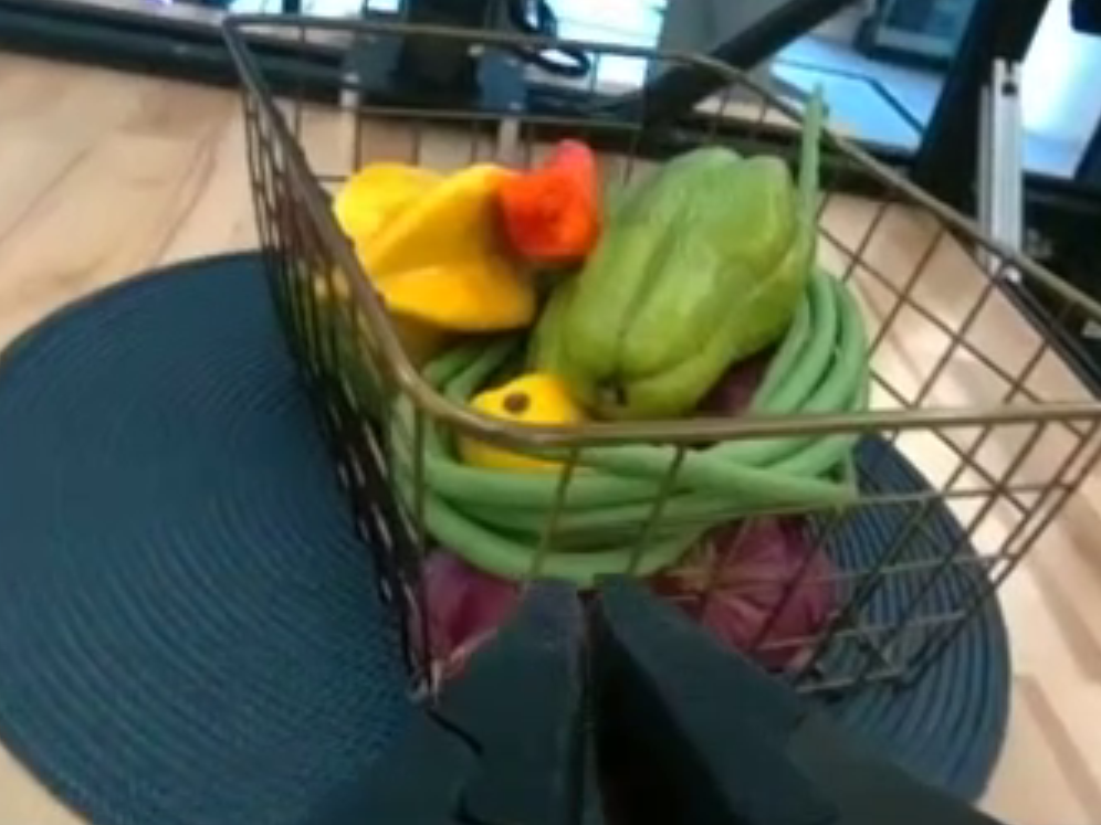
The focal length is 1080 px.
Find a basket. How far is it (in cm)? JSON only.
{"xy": [996, 415], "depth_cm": 24.1}
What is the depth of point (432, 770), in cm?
6.6
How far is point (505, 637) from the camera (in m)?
0.090
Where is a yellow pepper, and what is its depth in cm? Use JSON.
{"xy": [416, 213], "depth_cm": 32.7}
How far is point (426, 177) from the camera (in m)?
0.356
